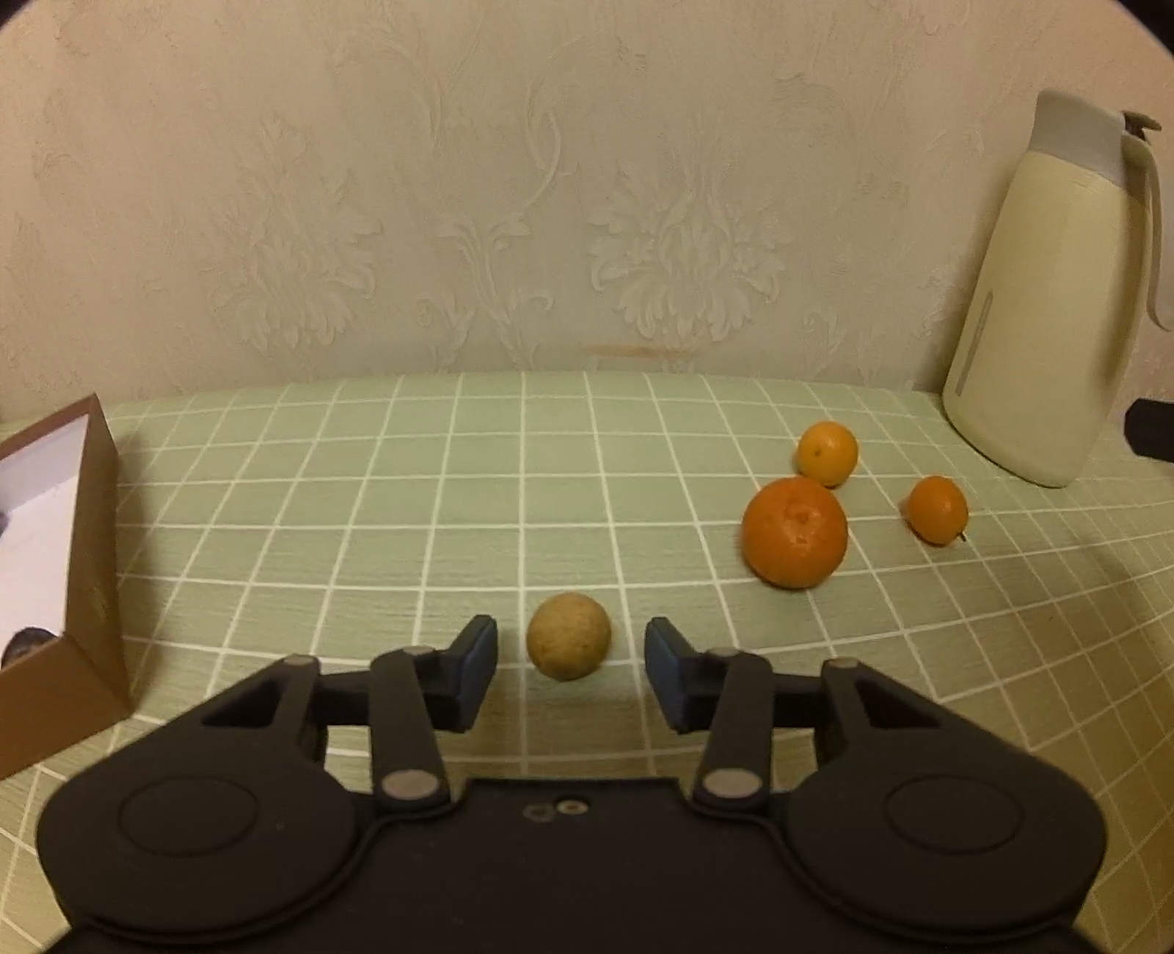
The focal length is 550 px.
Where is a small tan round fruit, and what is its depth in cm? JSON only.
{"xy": [569, 635], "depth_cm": 16.1}
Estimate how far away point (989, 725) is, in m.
0.150
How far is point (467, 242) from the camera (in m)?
0.303
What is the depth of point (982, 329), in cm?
27.8
